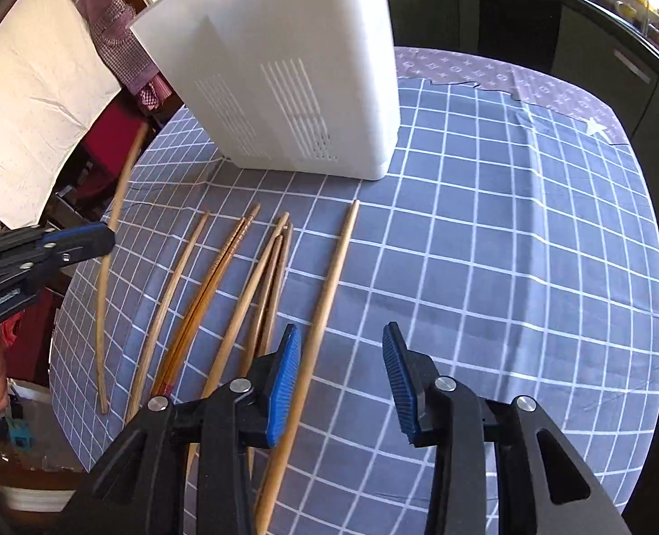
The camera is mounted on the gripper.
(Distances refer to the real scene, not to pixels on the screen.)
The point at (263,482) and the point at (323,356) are 8.6 cm apart.
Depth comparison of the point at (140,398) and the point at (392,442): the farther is the point at (140,398).
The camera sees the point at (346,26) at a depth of 7.9 cm.
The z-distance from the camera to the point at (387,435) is 11.9 cm.
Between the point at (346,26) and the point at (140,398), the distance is 26.0 cm.
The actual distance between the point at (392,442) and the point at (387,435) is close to 0.4 cm.
